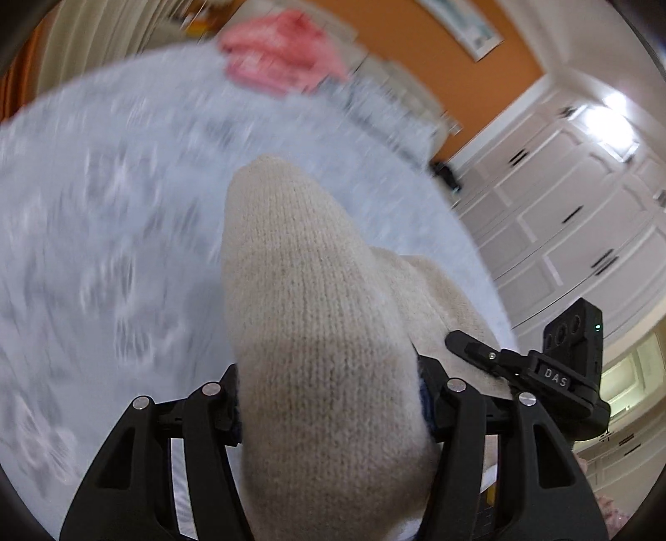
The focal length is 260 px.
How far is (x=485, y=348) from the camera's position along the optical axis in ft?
0.551

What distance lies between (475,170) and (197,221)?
8.284 ft

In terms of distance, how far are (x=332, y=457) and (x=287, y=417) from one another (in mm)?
19

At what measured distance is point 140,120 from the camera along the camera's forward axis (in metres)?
0.288

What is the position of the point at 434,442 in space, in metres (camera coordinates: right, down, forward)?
(0.035, 0.058, 0.067)

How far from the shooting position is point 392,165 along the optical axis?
1061 millimetres

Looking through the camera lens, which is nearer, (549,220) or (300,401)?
(300,401)

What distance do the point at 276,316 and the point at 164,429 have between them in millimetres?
60

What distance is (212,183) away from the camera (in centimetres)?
32.5

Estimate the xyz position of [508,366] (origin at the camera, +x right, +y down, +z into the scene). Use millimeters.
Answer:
(129, 71, 145)

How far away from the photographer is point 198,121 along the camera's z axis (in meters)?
0.386

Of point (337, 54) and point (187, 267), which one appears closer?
point (187, 267)

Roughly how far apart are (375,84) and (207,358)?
5.440 ft

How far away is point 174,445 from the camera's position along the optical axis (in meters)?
0.137

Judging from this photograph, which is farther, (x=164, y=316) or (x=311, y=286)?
(x=164, y=316)

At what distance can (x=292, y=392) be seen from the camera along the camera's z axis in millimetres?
72

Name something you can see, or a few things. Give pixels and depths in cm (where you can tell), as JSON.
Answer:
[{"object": "cream knitted garment", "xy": [316, 325], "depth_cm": 8.6}, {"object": "pale blue patterned bedspread", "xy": [103, 207]}, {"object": "pink garment", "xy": [278, 45]}]

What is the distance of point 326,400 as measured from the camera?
0.071 meters
